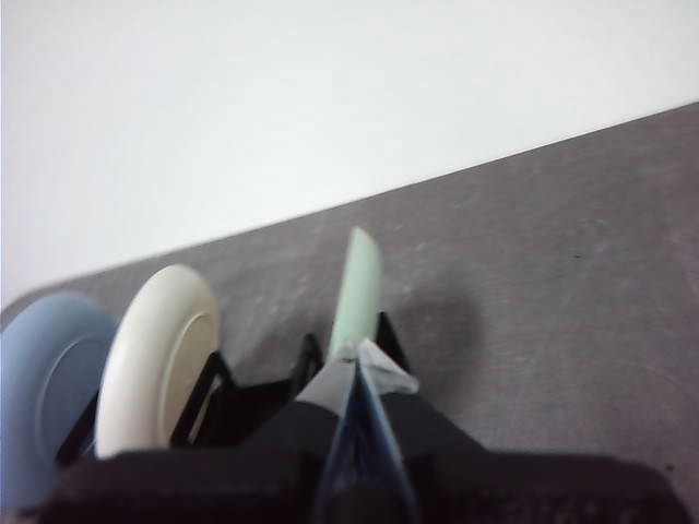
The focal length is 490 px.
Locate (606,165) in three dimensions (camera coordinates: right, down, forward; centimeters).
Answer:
(31.6, -12.1, 62.9)

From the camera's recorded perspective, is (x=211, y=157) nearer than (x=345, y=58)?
No

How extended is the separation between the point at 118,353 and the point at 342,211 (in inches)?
19.57

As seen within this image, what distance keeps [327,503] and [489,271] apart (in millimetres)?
490

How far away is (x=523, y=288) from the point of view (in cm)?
50.4

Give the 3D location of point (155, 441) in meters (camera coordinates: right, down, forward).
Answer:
(-0.149, 0.134, 0.365)

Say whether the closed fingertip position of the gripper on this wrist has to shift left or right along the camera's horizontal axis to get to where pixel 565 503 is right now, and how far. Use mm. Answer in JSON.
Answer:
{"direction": "right", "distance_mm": 22}

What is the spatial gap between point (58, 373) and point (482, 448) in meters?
0.45

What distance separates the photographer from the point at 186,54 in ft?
2.35

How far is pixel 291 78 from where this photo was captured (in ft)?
2.36

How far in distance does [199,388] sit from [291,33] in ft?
1.63

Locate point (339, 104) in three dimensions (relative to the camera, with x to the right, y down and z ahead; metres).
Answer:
(-0.028, -0.233, 0.734)

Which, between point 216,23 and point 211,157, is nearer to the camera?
point 216,23

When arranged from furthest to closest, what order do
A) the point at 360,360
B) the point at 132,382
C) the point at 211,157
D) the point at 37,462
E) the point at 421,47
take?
the point at 211,157 → the point at 421,47 → the point at 37,462 → the point at 132,382 → the point at 360,360

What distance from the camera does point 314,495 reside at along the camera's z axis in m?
0.07

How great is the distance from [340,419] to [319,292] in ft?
1.78

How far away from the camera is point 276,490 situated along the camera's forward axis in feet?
0.17

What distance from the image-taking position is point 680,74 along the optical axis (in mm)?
663

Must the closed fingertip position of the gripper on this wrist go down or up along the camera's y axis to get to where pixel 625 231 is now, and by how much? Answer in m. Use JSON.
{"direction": "up", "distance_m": 0.056}

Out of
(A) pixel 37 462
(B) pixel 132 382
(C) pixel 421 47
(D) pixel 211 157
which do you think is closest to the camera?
(B) pixel 132 382

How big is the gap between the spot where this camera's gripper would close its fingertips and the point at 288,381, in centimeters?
37.3

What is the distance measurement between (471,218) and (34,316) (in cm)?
48.8

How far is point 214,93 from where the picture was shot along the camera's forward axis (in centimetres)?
74.4

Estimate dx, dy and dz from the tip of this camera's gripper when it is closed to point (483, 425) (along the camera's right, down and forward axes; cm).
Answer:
(10.0, 10.6, 26.2)

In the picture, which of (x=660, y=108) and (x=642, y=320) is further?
(x=660, y=108)

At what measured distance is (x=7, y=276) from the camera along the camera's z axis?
0.99 m

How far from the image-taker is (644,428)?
1.143ft
